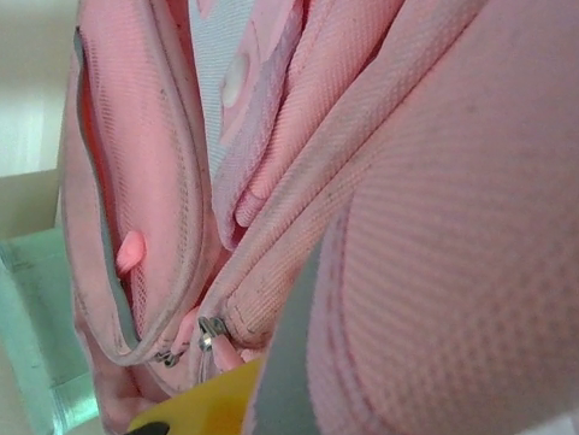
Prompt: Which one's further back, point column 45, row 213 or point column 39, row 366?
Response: Point column 45, row 213

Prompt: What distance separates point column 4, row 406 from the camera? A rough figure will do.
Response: Around 78 cm

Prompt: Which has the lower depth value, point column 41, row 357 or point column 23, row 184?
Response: Point column 41, row 357

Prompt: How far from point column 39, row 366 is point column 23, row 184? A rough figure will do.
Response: Around 25 cm

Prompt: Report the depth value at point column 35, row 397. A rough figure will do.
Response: Around 63 cm

